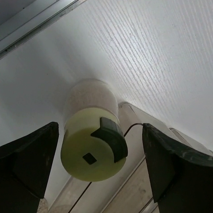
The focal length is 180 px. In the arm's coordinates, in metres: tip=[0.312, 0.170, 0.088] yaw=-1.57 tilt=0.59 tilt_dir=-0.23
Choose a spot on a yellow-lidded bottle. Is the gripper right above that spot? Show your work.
Yellow-lidded bottle: at (93, 152)
Going straight down, the gripper lands at: (99, 126)
Gap right in the image ≈ -0.008 m
Gap up in the image ≈ -0.002 m
Image right, in the arm's axes = (cos(yaw), sin(yaw)) = (cos(-1.57), sin(-1.57)) = (0.001, -1.000)
Image up, in the arm's axes = (-sin(yaw), cos(yaw)) = (1.000, 0.001)
Move = gap right * image right + gap up * image up = -0.008 * (0.001, -1.000) + (-0.002) * (1.000, 0.001) = (-0.002, 0.008) m
Goal = tip + move = (0.312, 0.170) + (-0.002, 0.008) = (0.310, 0.178) m
Distance to move = sqrt((-0.002)^2 + 0.008^2) = 0.008 m
Lined up (within 0.02 m)? 0.008 < 0.02, so yes
